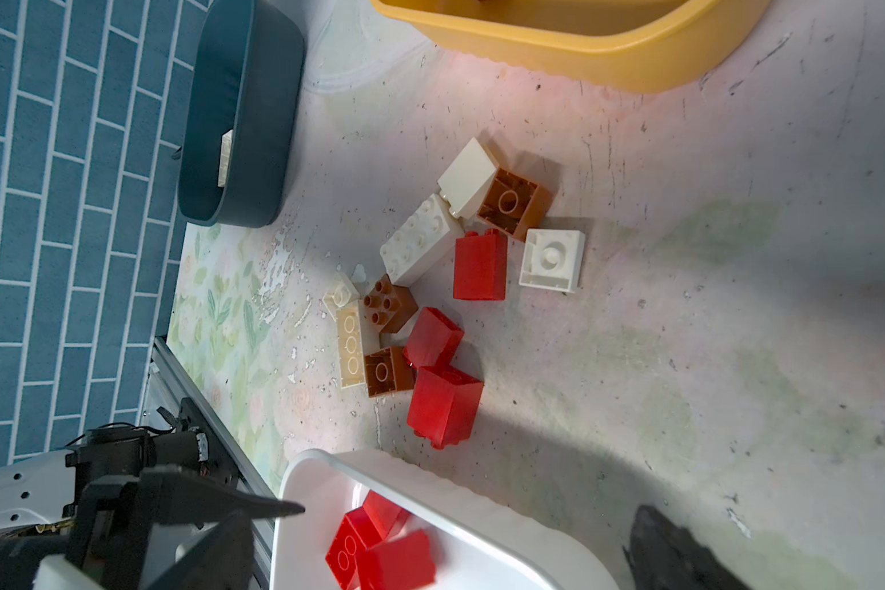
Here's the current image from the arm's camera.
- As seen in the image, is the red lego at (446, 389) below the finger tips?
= No
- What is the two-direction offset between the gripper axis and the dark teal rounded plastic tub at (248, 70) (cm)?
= 18.4 to the left, then 11.0 up
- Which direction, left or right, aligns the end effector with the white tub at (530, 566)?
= right
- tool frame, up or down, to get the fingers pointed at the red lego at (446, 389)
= down
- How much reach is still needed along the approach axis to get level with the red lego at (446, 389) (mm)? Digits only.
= 131
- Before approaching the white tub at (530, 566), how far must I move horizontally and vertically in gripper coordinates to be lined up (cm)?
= 4.2 to the right, then 7.9 down
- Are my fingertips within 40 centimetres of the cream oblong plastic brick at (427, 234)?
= Yes
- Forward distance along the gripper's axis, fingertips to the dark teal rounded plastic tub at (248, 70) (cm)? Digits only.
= 37.8
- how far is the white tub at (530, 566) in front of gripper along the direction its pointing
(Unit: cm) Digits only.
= 3.8
